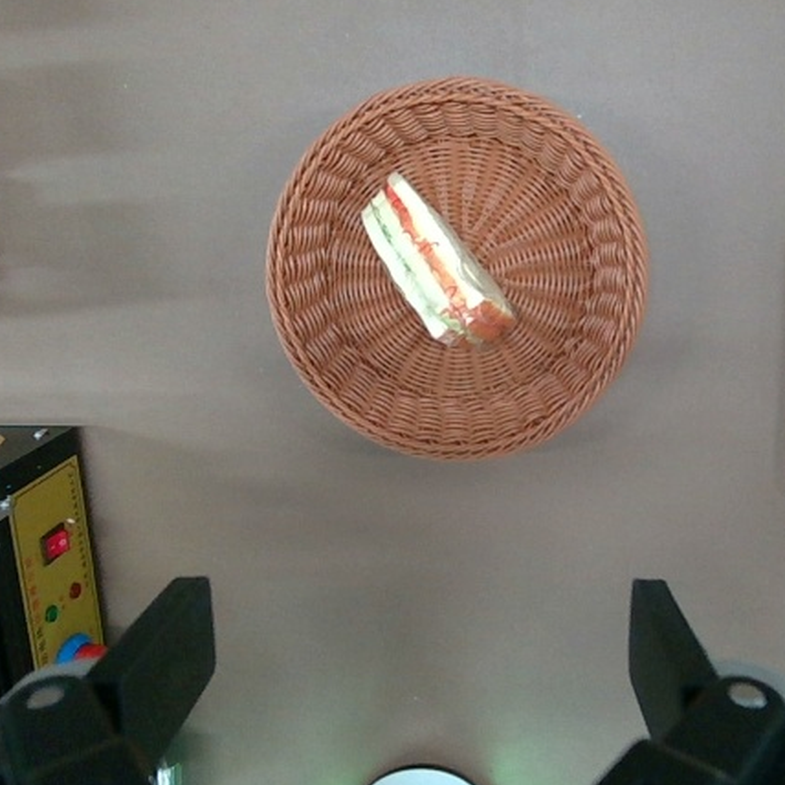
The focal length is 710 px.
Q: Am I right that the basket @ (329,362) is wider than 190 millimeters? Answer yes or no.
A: Yes
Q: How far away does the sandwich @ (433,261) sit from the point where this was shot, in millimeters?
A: 495 millimeters
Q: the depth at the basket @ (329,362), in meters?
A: 0.583 meters
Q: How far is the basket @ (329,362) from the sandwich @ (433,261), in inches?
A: 5.7 inches
